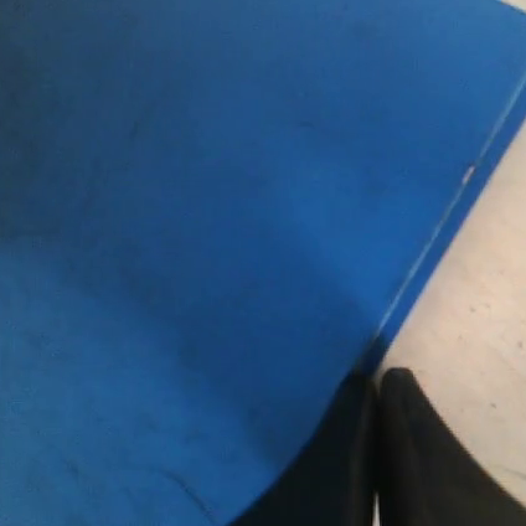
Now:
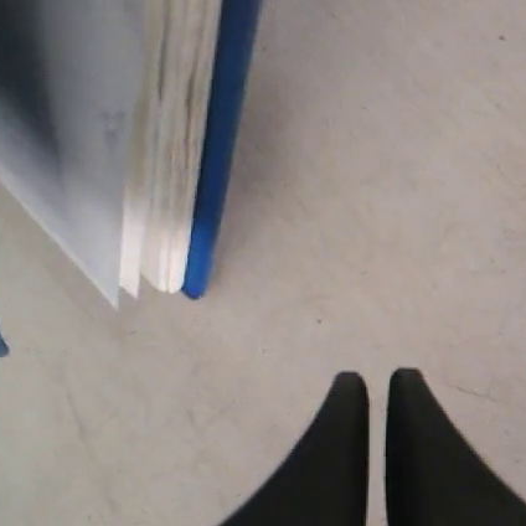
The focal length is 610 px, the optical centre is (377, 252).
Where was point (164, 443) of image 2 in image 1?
out of view
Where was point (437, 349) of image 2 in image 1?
out of view
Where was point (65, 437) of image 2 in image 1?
out of view
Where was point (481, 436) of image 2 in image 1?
out of view
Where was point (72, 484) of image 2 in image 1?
out of view
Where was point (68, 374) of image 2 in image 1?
out of view
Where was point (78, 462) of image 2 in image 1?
out of view
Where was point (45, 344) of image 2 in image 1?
out of view
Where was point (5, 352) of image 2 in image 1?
out of view
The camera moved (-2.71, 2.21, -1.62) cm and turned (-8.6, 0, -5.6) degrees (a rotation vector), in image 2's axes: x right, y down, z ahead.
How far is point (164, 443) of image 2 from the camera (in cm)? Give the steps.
Match in image 1: out of view, so can't triangulate
Estimated depth ≈ 17.8 cm
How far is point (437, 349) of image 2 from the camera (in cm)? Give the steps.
Match in image 1: out of view, so can't triangulate
Estimated depth ≈ 15.2 cm
